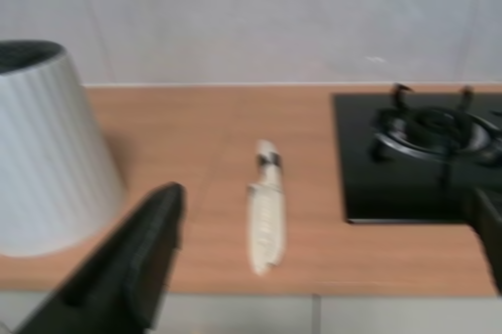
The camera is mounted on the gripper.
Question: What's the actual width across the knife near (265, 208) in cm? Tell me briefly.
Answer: 4.1 cm

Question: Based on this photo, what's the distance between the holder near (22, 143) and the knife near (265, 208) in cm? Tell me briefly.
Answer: About 24.9 cm apart.

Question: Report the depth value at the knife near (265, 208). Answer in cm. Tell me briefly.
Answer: 43.2 cm or so.

